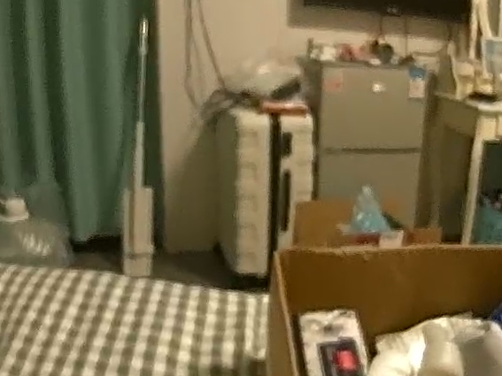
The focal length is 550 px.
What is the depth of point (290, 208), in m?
1.87
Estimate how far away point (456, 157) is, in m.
2.03
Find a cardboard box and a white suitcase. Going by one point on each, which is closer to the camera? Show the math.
Cardboard box: at (396, 290), depth: about 43.0 cm
White suitcase: at (263, 150), depth: about 176.3 cm
Compare the depths: 43.0 < 176.3
Answer: cardboard box
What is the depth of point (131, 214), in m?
2.10
